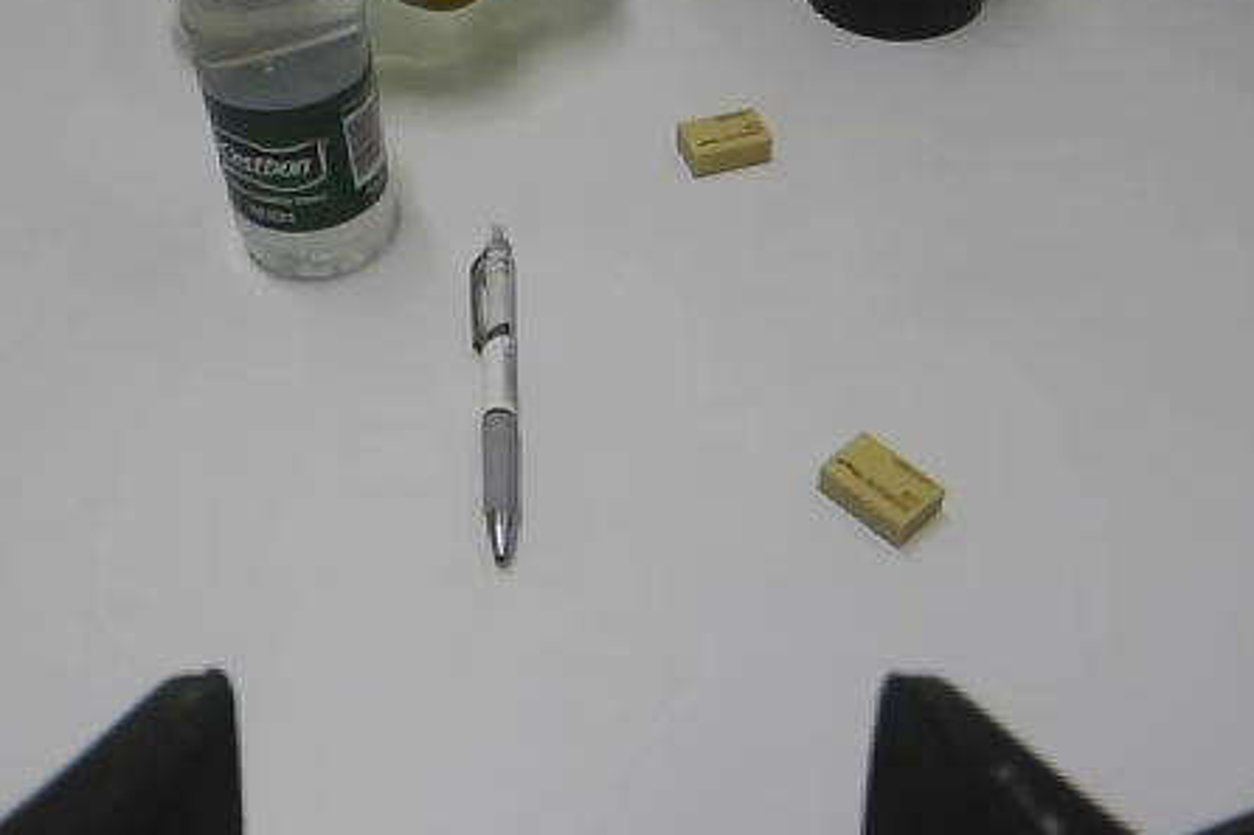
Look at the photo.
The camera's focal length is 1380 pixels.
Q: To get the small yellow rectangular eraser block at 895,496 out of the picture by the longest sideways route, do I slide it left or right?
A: left
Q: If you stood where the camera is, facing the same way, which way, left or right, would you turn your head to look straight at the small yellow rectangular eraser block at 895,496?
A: right
